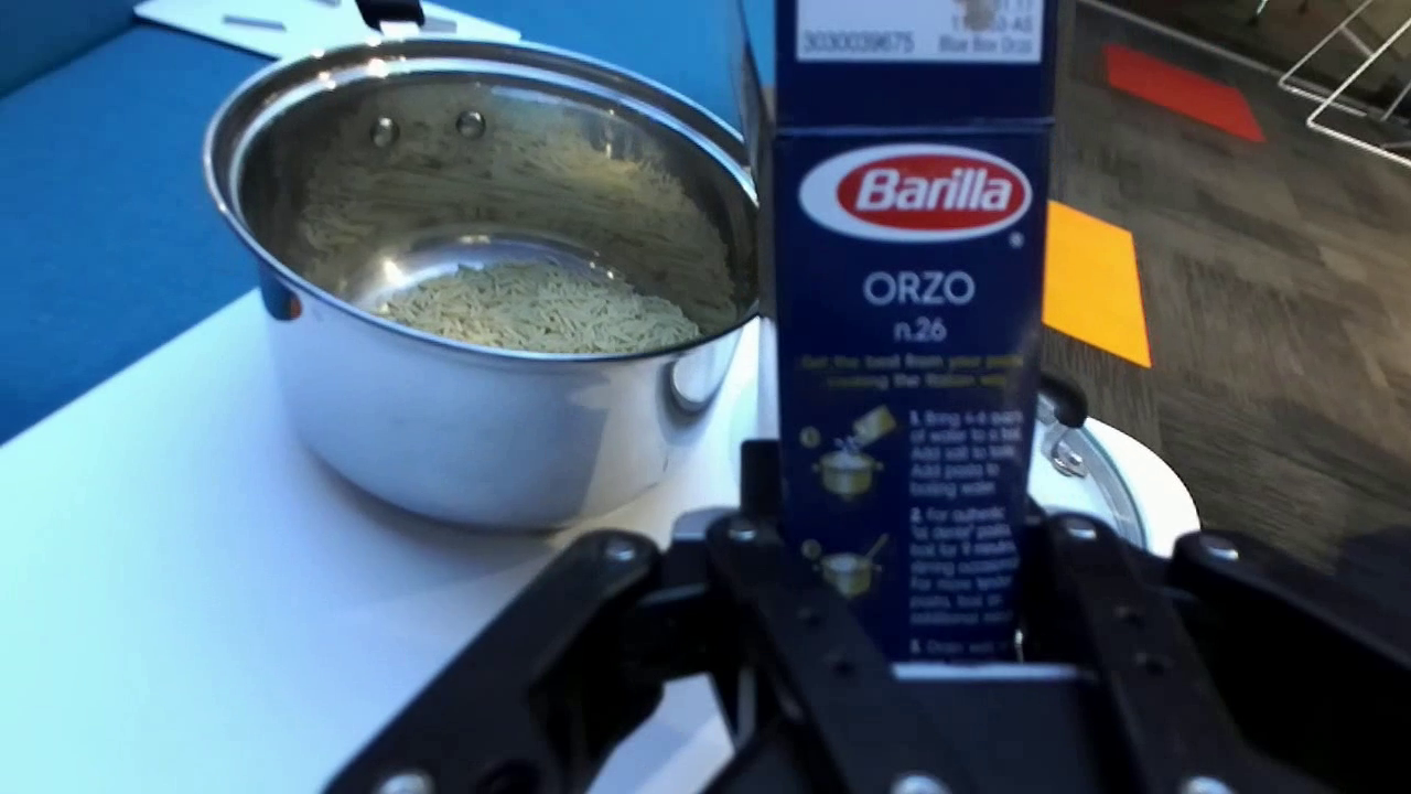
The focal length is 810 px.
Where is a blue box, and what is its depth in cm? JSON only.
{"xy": [916, 265], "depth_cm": 12.1}
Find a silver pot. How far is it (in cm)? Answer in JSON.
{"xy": [474, 431], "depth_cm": 22.4}
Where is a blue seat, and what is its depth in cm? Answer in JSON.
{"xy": [98, 221], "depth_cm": 59.3}
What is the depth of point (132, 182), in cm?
63.3
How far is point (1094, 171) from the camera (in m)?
2.738
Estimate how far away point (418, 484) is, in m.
0.246
